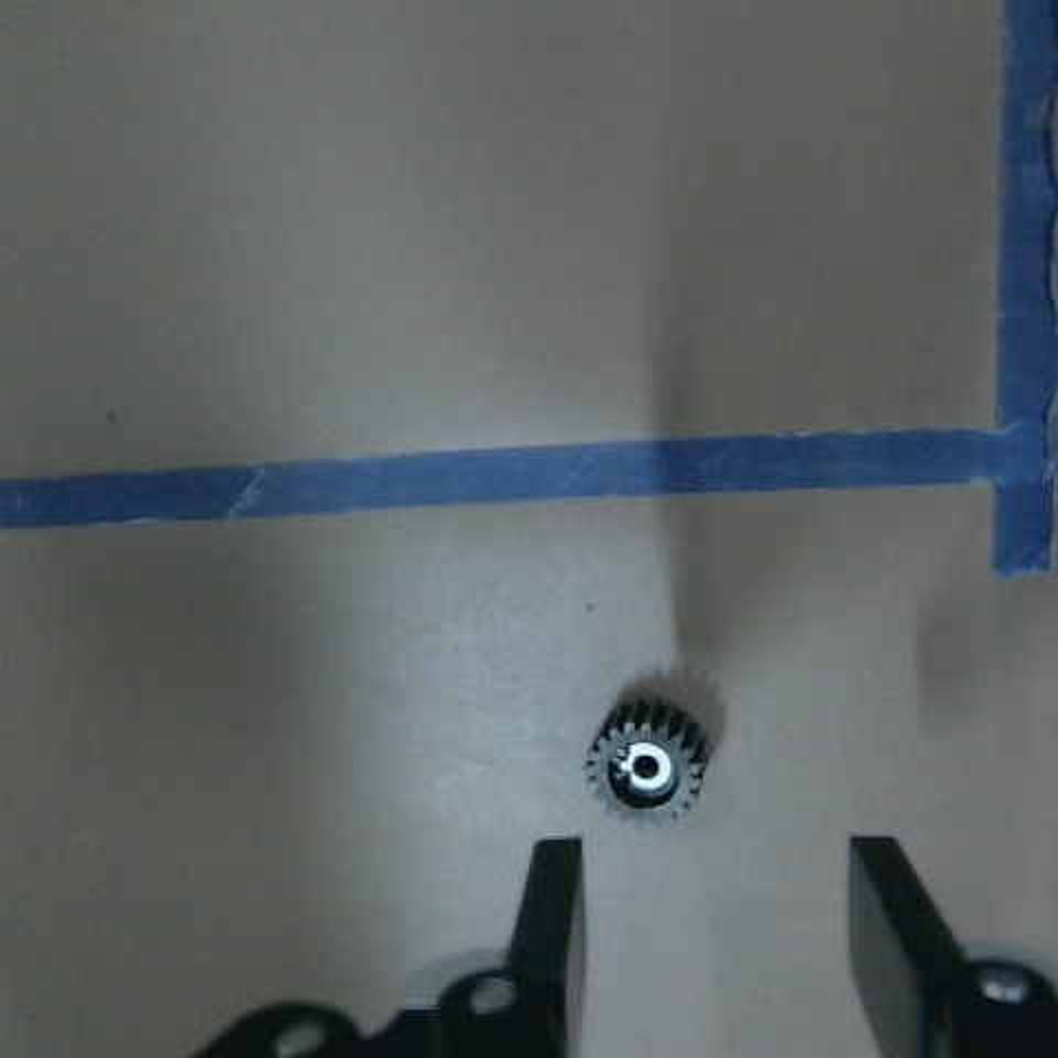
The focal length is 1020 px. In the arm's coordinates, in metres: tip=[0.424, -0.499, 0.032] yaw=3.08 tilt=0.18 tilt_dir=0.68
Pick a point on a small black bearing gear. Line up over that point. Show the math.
Small black bearing gear: pixel (646, 759)
Going straight down, the gripper lands at: (729, 796)
Error right in the image ≈ -0.015 m
Error up in the image ≈ 0.009 m
Image right, in the arm's axes = (cos(yaw), sin(yaw)) = (cos(3.08), sin(3.08)) = (-0.998, 0.062)
Image up, in the arm's axes = (-sin(yaw), cos(yaw)) = (-0.062, -0.998)
Move = error right × image right + error up × image up = -0.015 × (-0.998, 0.062) + 0.009 × (-0.062, -0.998) = (0.014, -0.010) m
Target = tip + move = (0.424, -0.499) + (0.014, -0.010) = (0.438, -0.509) m
Length of the move = √(0.014² + (-0.010)²) = 0.017 m
Lined up already (within 0.02 m)? 0.017 < 0.02, so yes
